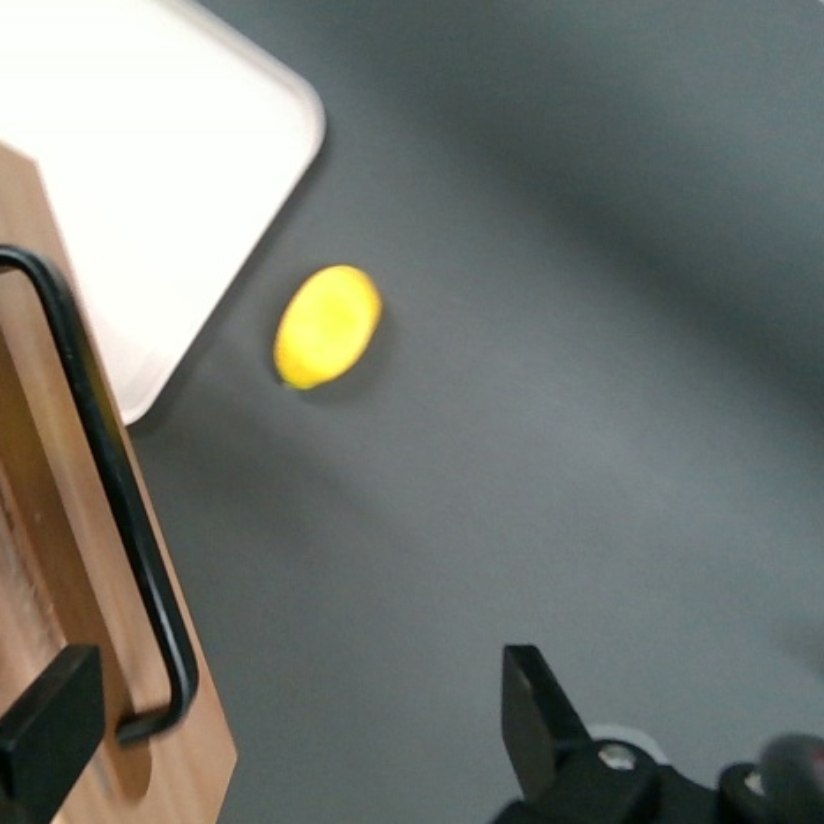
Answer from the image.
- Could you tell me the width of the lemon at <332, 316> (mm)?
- Around 57 mm, I'd say.
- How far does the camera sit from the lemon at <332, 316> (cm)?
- Roughly 42.8 cm from the viewpoint.
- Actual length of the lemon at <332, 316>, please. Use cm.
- That's around 8.4 cm.
